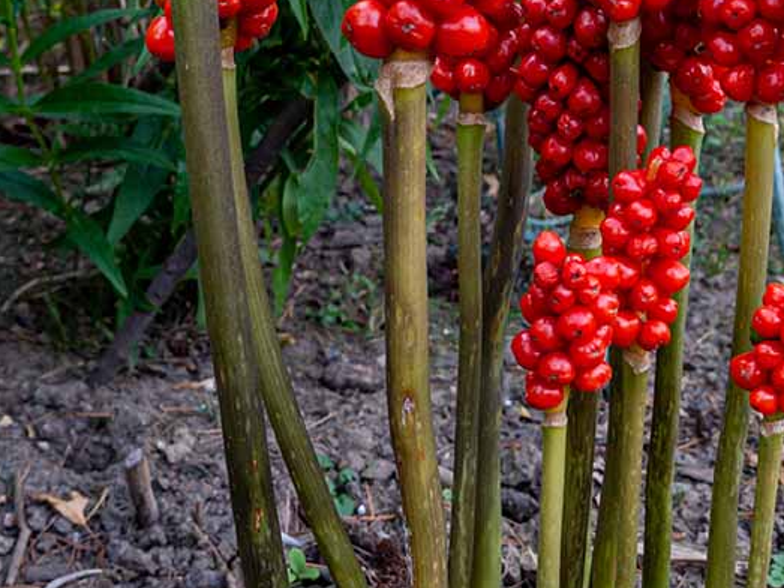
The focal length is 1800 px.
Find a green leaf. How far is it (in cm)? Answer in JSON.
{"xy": [102, 102], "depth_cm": 64.5}
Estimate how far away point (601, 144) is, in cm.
44.5
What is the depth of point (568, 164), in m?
0.45
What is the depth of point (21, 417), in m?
0.69
